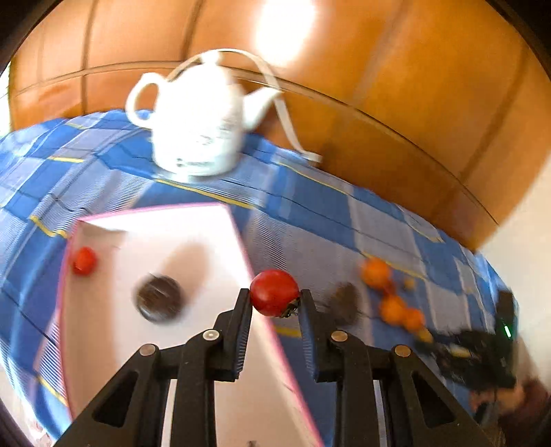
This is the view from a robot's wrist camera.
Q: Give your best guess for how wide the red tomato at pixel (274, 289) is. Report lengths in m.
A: approximately 0.026 meters
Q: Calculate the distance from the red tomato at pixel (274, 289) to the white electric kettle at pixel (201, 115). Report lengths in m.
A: approximately 0.242 meters
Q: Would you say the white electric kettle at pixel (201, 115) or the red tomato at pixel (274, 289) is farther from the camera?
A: the white electric kettle
